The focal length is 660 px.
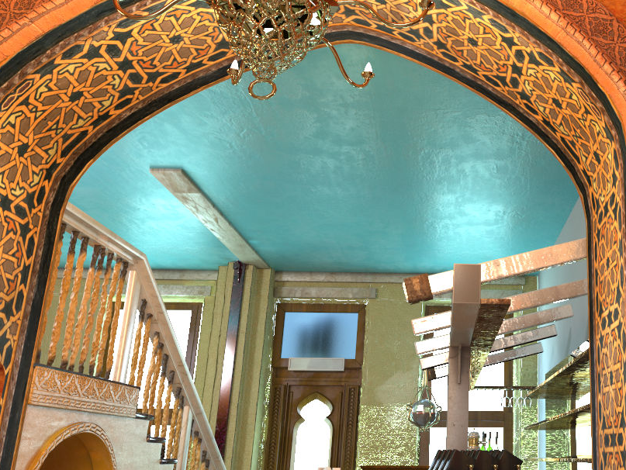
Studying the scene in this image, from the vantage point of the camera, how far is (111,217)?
9.63 metres

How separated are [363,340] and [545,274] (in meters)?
3.24

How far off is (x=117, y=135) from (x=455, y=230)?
16.7ft

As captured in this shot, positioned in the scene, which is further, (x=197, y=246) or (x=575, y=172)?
(x=197, y=246)

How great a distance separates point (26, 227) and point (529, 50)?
3.27 meters

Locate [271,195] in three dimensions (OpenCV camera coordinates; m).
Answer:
(-0.47, -0.46, 8.36)

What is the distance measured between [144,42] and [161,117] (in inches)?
86.9

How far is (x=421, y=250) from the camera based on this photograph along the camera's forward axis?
392 inches

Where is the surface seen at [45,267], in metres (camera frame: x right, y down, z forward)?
(-1.68, 0.23, 4.83)

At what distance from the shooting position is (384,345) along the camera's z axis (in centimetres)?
1095

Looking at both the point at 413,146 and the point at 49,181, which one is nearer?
the point at 49,181

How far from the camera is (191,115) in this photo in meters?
6.63

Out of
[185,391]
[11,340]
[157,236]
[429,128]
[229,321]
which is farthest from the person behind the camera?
[229,321]

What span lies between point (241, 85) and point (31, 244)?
2.18 m

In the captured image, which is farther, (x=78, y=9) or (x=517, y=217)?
(x=517, y=217)

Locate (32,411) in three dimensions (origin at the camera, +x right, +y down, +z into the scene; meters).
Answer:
(-1.73, 1.15, 4.71)

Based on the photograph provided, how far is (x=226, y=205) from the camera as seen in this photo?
881cm

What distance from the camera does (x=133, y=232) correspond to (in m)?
10.2

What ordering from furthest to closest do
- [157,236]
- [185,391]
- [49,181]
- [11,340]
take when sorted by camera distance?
[157,236] > [185,391] > [49,181] > [11,340]

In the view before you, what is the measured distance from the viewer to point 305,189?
808cm

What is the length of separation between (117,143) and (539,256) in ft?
15.4

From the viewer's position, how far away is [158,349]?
6.80 m

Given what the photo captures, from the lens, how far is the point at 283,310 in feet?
38.0
